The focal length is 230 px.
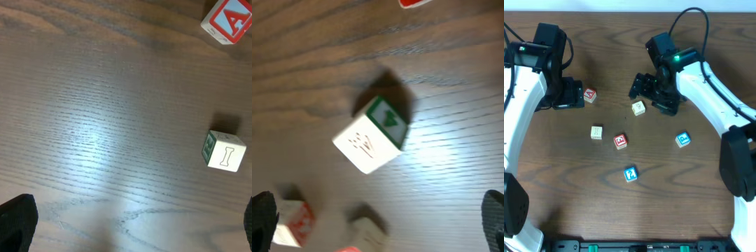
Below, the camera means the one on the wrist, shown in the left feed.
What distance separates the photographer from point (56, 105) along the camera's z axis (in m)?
0.245

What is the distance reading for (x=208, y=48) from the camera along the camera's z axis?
214 mm

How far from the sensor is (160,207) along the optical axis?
0.906 feet

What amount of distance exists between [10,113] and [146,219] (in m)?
0.202

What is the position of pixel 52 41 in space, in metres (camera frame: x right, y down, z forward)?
(-0.071, -0.082, 0.224)

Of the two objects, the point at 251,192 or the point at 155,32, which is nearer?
the point at 155,32

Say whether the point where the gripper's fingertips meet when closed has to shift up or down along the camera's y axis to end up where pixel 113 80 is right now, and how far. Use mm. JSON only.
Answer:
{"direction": "up", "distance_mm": 80}

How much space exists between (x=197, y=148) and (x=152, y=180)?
6.5 centimetres

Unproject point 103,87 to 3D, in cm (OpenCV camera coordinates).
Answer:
(-2.2, -4.0, 23.4)

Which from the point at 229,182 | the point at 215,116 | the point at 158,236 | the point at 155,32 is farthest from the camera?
the point at 158,236

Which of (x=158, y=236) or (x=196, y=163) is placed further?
(x=158, y=236)

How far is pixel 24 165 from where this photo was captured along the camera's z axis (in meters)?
0.271

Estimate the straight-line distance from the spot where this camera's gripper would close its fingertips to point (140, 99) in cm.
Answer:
15.3

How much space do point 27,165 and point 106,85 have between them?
0.135 meters

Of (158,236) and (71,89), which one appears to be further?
(158,236)

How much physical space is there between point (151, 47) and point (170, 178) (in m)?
0.146

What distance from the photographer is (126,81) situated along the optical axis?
23.0 centimetres

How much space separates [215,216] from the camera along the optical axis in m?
0.274

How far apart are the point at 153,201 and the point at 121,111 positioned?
11.8 centimetres

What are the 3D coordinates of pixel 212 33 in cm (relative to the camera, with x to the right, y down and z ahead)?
(7.7, -8.3, 19.8)

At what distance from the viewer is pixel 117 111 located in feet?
0.792

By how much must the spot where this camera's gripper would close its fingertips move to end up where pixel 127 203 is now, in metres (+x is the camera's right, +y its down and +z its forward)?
(-0.003, 0.061, 0.183)

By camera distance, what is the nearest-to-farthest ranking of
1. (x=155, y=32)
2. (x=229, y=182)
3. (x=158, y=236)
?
(x=155, y=32)
(x=229, y=182)
(x=158, y=236)

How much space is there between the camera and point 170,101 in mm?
233

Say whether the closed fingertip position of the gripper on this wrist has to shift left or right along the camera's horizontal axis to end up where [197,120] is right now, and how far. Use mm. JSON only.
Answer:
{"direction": "right", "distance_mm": 72}

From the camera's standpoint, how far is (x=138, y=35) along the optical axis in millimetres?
215

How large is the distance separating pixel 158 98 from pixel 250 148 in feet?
0.385
